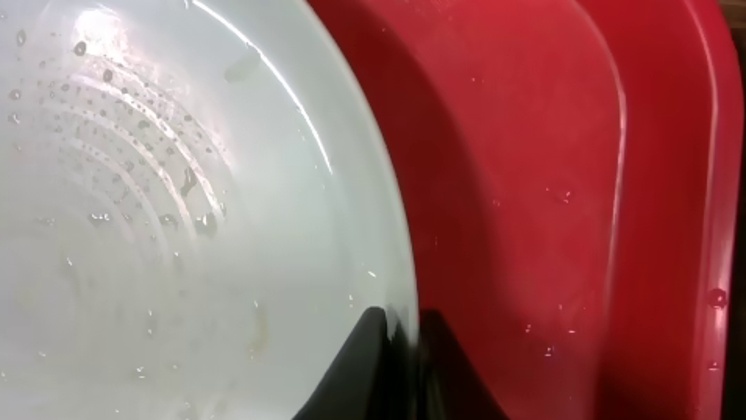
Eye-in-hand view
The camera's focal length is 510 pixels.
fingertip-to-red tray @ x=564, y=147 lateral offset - 3.3 cm to the right
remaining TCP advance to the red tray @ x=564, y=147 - 2.2 cm
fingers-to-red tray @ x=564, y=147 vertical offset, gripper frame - 2.8 cm up
